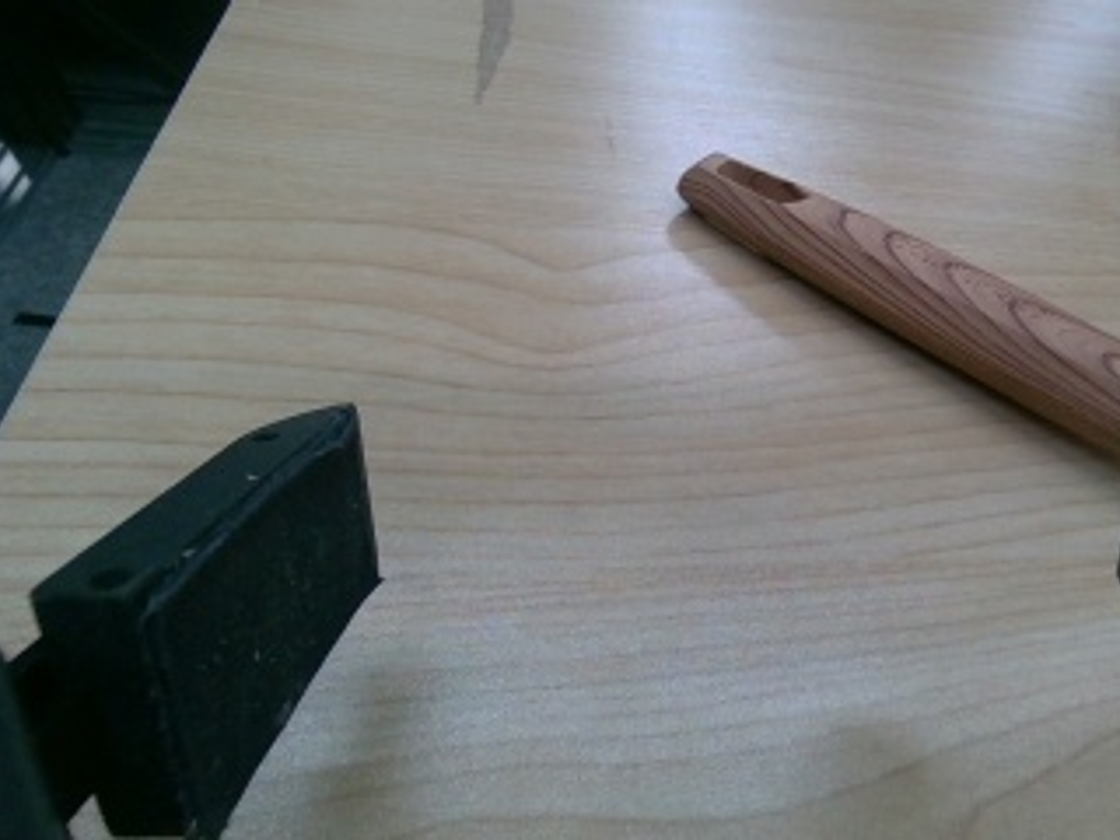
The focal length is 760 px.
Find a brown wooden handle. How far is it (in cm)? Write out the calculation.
Position in the image: (1020, 344)
Endpoints: (924, 346), (970, 264)
Size in the image = sqrt((970 - 924)^2 + (346 - 264)^2) = 94 px
Physical size ≈ 1.9 cm
Depth = focal length * physical size / size in the image = 760 * 1.9 / 94 = 15.4 cm
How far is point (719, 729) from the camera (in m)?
0.110
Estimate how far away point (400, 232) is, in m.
0.165
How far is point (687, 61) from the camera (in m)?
0.233
